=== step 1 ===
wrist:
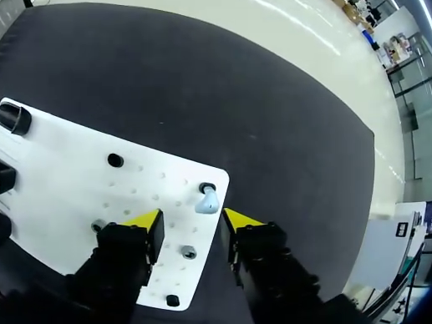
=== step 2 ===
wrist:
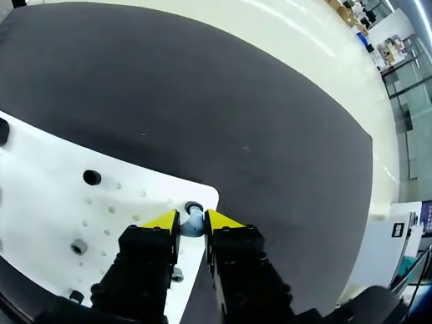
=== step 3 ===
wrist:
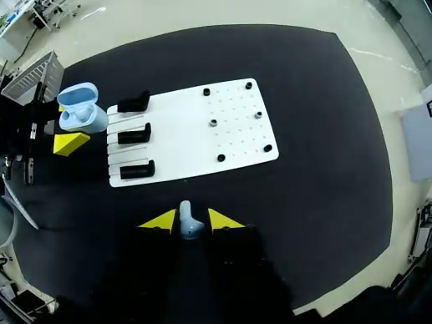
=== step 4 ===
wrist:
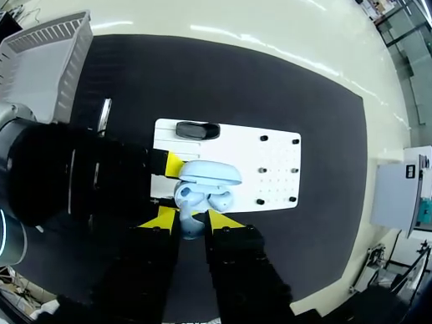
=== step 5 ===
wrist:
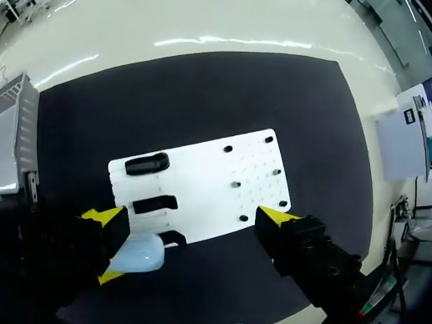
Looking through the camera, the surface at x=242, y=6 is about 36 cm away.
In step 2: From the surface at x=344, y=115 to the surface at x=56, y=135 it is 40 cm.
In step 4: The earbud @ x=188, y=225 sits 11 cm from the camera.
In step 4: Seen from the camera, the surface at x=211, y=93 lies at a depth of 31 cm.
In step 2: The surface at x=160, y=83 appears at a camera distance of 14 cm.
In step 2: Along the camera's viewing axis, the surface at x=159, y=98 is 14 cm out.
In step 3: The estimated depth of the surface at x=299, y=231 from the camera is 27 cm.
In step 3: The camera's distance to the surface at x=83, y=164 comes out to 27 cm.
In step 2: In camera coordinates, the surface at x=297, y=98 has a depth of 20 cm.
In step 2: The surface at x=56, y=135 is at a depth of 10 cm.
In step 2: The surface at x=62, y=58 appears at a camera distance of 10 cm.
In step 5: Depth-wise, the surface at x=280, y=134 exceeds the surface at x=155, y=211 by 7 cm.
